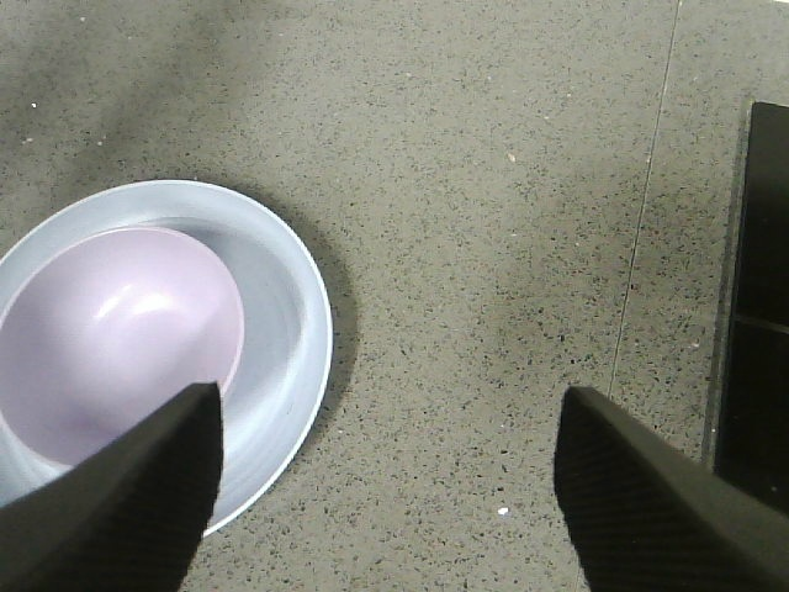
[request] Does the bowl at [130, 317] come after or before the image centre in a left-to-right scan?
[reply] before
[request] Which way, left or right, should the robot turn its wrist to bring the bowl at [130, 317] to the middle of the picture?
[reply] left
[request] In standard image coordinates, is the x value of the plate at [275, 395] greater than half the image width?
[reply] no
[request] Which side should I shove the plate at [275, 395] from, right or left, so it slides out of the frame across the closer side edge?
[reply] right
